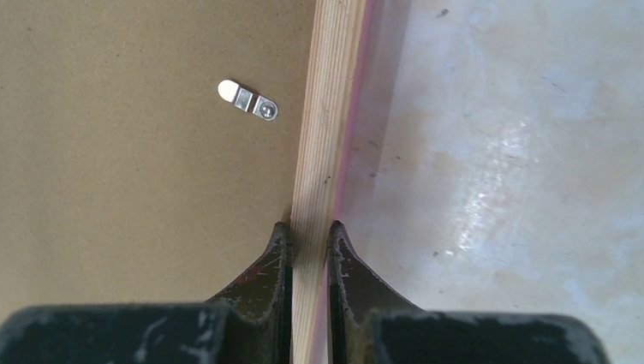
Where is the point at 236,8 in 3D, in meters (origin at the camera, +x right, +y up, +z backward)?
(-0.032, 0.064, -0.136)

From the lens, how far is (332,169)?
13.2cm

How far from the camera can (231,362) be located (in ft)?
0.110

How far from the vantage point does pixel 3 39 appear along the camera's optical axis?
165mm

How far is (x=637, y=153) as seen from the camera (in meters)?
0.122

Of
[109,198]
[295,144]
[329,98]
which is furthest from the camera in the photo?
[109,198]

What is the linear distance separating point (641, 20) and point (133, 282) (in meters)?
0.232

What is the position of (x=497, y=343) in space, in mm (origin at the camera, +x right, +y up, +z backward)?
(15, -14, -32)

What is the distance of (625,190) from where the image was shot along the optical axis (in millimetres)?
126

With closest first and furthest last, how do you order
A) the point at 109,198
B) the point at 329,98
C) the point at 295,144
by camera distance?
the point at 329,98 → the point at 295,144 → the point at 109,198

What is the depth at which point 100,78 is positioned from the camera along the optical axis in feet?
0.521

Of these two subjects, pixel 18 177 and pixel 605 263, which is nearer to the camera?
pixel 605 263

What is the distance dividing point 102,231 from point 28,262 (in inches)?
2.40

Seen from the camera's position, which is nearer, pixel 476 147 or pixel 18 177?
pixel 476 147

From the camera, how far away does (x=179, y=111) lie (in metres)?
0.155

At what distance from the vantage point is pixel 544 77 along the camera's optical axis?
12.1cm

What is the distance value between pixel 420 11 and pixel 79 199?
177 millimetres

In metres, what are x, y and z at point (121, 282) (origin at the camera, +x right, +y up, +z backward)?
(-0.104, -0.052, -0.191)

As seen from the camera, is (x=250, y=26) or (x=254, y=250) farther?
(x=254, y=250)

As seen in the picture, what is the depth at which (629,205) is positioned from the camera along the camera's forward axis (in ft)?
0.418

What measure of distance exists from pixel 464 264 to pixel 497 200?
0.097ft

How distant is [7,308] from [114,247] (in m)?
0.101
